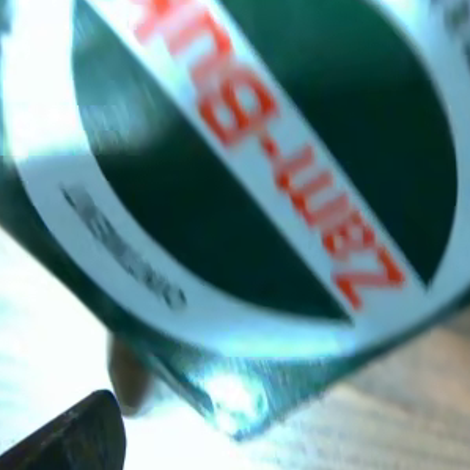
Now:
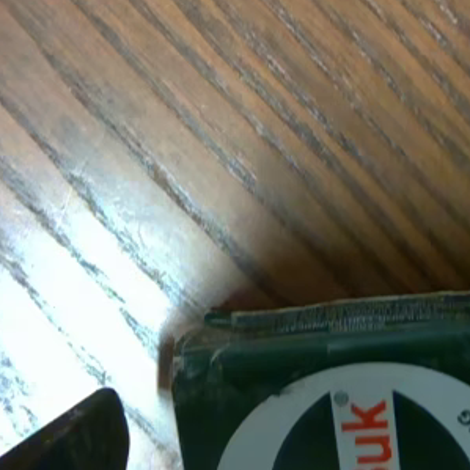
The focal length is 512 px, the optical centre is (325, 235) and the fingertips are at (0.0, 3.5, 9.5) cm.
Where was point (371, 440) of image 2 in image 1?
[191, 32]
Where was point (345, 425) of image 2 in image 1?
[137, 29]
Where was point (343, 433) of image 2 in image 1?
[143, 43]
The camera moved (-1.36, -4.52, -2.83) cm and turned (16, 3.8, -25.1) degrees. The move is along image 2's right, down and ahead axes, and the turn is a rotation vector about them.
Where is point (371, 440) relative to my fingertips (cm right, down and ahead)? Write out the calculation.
Match in image 1: (191, 32)
Lens distortion: small
Without the rotation = (191, 32) rotated by (-16, -3.8, 25.1) degrees = (231, 138)
Parallax in y = 138 − 440 = -302 px
Pixels from centre = 138 − 235 = -97 px
Depth = (focal length × move down − pixels from centre × move ahead) / parallax = (512 × (-4.52) − (-97) × (-2.83)) / (-302) = (-2314.24 − 274.51) / (-302) = -2588.75 / (-302) = 8.6 cm
Right of the camera = (x − centre x) × depth / focal length = (371 − 325) × 8.6 / 512 = 0.8 cm
Down from the camera = (y − centre y) × depth / focal length = (440 − 235) × 8.6 / 512 = 3.4 cm
Offset = (right, down, depth) − fingertips = (0.8, 3.4, 8.6) − (0.0, 3.5, 9.5) = (0.8, -0.1, -0.9) cm
If I closed now, would that point be between the fingertips? yes
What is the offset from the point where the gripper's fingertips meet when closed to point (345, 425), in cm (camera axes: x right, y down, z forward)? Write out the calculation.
Match in image 1: (137, 29)
Lens distortion: small
Without the rotation = (137, 29) rotated by (-16, -3.8, 25.1) degrees = (186, 114)
Parallax in y = 114 − 425 = -311 px
Pixels from centre = 114 − 235 = -121 px
Depth = (focal length × move down − pixels from centre × move ahead) / parallax = (512 × (-4.52) − (-121) × (-2.83)) / (-311) = (-2314.24 − 342.43) / (-311) = -2656.67 / (-311) = 8.5 cm
Right of the camera = (x − centre x) × depth / focal length = (345 − 325) × 8.5 / 512 = 0.3 cm
Down from the camera = (y − centre y) × depth / focal length = (425 − 235) × 8.5 / 512 = 3.2 cm
Offset = (right, down, depth) − fingertips = (0.3, 3.2, 8.5) − (0.0, 3.5, 9.5) = (0.3, -0.3, -1.0) cm
If I closed now, would that point be between the fingertips? yes
